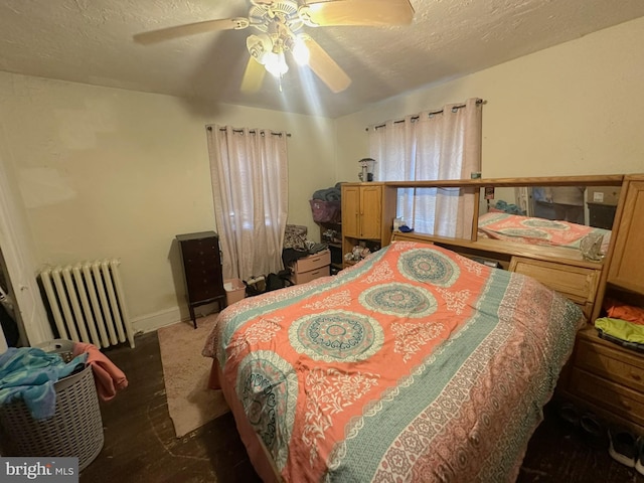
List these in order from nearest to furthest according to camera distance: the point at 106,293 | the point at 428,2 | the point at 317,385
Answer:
the point at 317,385 → the point at 428,2 → the point at 106,293

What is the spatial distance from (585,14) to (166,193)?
3.44 metres

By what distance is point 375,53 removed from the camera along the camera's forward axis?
1.81 meters

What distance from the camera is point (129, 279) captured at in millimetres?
2605

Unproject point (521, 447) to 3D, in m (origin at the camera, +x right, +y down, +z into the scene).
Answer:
(0.85, 0.88, 1.08)

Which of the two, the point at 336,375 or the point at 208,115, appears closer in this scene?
the point at 336,375

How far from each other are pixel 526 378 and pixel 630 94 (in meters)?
1.84

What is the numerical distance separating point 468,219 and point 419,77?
4.41 ft

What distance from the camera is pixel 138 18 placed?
1.35 meters

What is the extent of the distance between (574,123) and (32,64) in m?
3.83

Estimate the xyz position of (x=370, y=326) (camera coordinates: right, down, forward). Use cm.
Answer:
(28, 49, 148)

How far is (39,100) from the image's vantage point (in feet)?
6.68

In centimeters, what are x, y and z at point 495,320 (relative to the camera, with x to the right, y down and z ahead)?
(101, 46, 148)

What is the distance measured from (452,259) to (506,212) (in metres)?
0.65

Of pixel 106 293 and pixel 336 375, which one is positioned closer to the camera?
pixel 336 375

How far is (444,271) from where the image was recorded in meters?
1.99

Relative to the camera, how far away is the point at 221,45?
163cm

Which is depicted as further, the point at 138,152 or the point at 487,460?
the point at 138,152

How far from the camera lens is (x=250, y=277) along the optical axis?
3.27m

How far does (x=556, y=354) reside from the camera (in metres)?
1.38

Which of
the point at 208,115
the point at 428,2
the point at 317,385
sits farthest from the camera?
the point at 208,115

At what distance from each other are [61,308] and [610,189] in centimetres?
415

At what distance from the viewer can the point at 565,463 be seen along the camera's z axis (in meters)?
1.38
